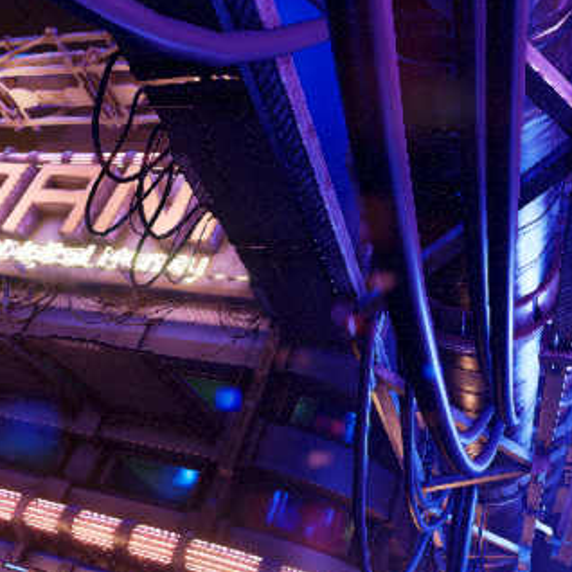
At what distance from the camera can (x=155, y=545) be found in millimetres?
13943

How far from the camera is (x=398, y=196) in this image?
1.45m

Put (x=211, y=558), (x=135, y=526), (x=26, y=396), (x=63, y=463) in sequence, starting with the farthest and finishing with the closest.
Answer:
(x=26, y=396) → (x=63, y=463) → (x=135, y=526) → (x=211, y=558)

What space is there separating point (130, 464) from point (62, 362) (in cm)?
395

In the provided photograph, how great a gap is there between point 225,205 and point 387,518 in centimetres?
998

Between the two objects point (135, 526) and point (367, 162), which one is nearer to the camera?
point (367, 162)

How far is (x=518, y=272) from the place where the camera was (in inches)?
189

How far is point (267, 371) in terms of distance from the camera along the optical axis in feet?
55.3

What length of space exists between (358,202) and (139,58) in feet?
22.0

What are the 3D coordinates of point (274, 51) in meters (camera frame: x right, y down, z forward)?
(-0.03, -1.01, 2.80)

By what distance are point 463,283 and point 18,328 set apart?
788 inches

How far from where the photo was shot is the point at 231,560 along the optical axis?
13.3 meters

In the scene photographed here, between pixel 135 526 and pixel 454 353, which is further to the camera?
pixel 135 526

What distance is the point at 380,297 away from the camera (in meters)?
4.89

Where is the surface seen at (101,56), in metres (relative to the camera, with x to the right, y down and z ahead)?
(-6.33, -7.78, 22.80)

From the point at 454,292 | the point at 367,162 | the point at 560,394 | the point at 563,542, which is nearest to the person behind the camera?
the point at 367,162

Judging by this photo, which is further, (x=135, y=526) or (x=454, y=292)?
(x=135, y=526)

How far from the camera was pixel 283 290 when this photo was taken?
15190 millimetres

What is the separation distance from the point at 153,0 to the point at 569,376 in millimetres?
9446

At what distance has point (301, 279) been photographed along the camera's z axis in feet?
47.8

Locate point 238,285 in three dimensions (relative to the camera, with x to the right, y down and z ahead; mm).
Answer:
(-1397, 111, 18268)

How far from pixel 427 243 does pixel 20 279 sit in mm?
20508

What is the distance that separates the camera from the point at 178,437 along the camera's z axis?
16731 millimetres
